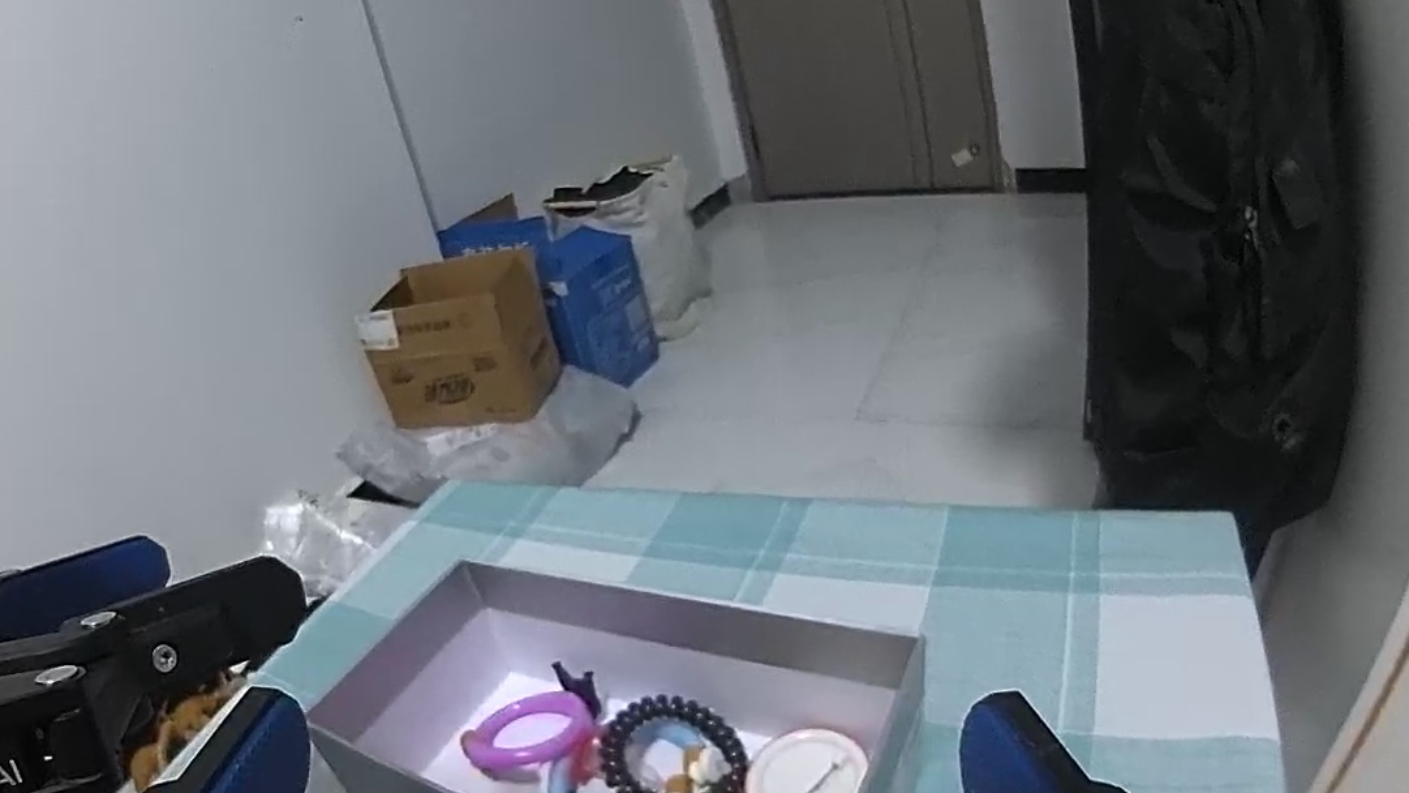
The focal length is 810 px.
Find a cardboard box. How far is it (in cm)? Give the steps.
Location: (460, 344)
Edges: (371, 361), (549, 328)
Span in pixels = √((549 − 371)² + (361 − 328)²) = 181 px
Actual span ≈ 29.1 cm
Distance from the camera = focal length × actual span / span in pixels = 810 × 29.1 / 181 = 130.2 cm
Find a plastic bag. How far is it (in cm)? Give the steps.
Location: (584, 415)
Edges: (374, 484), (634, 408)
Span in pixels = √((634 − 374)² + (484 − 408)²) = 271 px
Actual span ≈ 44.6 cm
Distance from the camera = focal length × actual span / span in pixels = 810 × 44.6 / 271 = 133.3 cm
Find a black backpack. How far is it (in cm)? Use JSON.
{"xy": [1220, 215], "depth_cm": 32.4}
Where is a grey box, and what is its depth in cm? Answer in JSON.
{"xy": [482, 639], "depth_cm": 31.8}
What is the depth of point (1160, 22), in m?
0.305
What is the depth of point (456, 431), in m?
1.242
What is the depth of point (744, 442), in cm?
129.1
